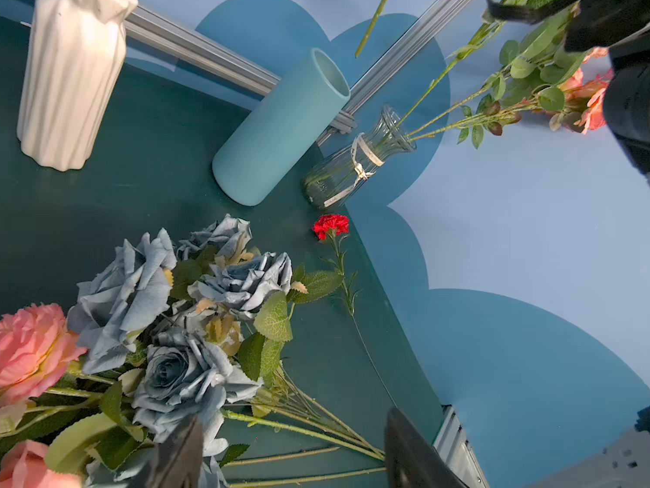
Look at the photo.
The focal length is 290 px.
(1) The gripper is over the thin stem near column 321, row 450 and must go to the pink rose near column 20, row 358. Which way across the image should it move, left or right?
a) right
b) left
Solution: b)
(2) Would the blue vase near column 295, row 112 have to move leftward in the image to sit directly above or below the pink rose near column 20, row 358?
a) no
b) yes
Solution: b)
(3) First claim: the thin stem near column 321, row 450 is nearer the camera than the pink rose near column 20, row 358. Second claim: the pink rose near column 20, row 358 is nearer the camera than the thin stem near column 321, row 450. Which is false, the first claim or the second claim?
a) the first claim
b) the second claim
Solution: a)
